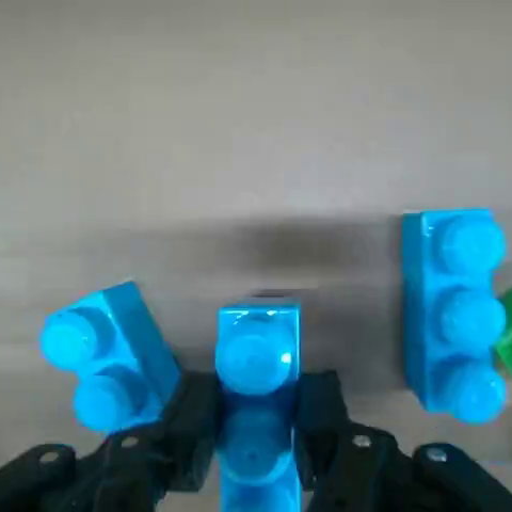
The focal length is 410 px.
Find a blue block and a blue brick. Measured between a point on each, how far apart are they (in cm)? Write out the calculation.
Blue block: at (452, 248), depth ≈ 17.1 cm
Blue brick: at (258, 336), depth ≈ 13.0 cm
Difference across the image ≈ 8.3 cm
Depth difference = 17.1 − 13.0 = 4.1 cm
Distance = √(difference across the image² + depth difference²) = √(8.3² + 4.1²) = 9.3 cm
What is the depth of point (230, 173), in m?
0.23
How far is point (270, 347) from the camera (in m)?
0.13
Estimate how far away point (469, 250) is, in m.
0.17
